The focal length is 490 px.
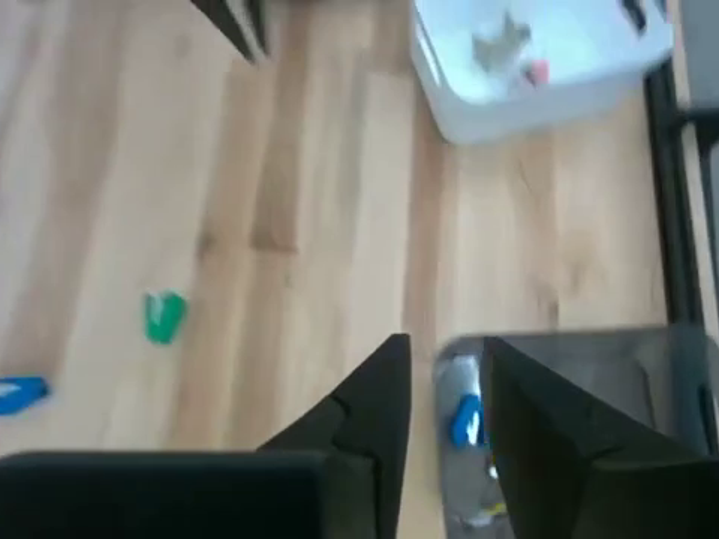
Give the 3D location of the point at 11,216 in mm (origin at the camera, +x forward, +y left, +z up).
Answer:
(430, 290, 45)

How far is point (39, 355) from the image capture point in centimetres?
39.8

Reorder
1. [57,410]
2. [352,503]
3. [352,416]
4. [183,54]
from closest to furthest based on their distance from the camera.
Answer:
[352,503] < [352,416] < [57,410] < [183,54]

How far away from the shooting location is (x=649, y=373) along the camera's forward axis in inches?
14.91

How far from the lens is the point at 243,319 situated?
0.40 meters

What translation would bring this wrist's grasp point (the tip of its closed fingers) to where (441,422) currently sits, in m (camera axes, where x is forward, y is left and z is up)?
(0.266, -0.044, -0.100)

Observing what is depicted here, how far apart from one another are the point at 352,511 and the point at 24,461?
0.03m

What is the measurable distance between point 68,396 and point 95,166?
7.62 inches

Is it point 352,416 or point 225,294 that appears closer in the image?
point 352,416

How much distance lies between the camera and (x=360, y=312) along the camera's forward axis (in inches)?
15.80

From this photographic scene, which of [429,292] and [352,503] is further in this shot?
[429,292]

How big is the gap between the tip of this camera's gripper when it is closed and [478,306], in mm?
304

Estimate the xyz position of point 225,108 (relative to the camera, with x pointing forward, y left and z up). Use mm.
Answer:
(456, 121, 147)

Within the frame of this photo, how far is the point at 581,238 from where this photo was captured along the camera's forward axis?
16.31 inches

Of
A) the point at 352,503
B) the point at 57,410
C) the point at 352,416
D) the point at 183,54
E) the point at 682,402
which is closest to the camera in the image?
the point at 352,503

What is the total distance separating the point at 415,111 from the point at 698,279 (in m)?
0.29

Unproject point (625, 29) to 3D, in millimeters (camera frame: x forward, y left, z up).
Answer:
(416, -239, 216)

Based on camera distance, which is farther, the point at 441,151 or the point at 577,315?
the point at 441,151

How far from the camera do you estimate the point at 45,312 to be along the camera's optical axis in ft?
1.34

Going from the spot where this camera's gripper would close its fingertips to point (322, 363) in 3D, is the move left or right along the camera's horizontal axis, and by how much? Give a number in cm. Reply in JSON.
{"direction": "left", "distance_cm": 4.8}

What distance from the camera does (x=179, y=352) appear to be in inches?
15.59

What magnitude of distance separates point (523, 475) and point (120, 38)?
1.763 ft

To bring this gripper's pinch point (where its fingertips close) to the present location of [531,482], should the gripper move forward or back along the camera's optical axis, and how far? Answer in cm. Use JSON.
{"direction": "back", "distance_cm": 3.4}

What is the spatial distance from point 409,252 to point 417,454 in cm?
16.3

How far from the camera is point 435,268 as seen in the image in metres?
0.41

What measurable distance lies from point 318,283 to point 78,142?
0.25 meters

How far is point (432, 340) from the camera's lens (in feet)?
1.29
